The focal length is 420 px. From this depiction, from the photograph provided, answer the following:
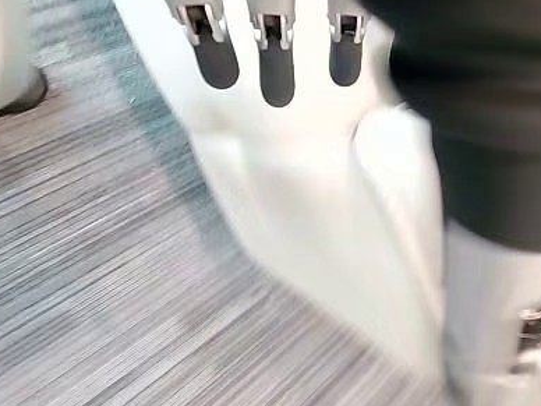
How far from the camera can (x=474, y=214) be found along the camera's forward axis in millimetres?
66

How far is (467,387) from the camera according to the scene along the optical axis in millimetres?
90

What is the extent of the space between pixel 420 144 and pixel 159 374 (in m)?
0.51

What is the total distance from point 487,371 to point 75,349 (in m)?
0.60

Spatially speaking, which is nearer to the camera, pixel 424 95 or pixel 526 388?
pixel 424 95

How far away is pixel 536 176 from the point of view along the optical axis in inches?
2.22

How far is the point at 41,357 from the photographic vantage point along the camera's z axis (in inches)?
22.88

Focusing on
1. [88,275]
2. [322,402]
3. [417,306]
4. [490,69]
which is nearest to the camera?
[490,69]

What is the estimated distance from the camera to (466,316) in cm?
8.0

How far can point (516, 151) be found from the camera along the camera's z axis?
55 millimetres

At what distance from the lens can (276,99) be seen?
0.599 feet

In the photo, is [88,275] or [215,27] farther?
[88,275]

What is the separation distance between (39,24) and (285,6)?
0.50m

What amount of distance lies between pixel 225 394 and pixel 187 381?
2.56 inches

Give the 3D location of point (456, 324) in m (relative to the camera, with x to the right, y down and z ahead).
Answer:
(0.039, 0.025, 0.084)

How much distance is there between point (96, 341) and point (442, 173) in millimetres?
615

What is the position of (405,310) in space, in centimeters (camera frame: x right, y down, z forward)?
(11.4, 9.1, 34.9)

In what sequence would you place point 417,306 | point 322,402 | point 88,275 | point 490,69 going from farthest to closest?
point 322,402 → point 88,275 → point 417,306 → point 490,69

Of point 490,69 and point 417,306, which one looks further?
point 417,306

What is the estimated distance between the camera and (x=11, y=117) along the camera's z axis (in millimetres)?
537

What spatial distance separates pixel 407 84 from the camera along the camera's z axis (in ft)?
0.20

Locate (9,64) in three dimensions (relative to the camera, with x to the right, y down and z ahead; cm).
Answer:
(-16.1, -8.8, 29.6)

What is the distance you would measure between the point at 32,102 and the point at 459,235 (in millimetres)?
567
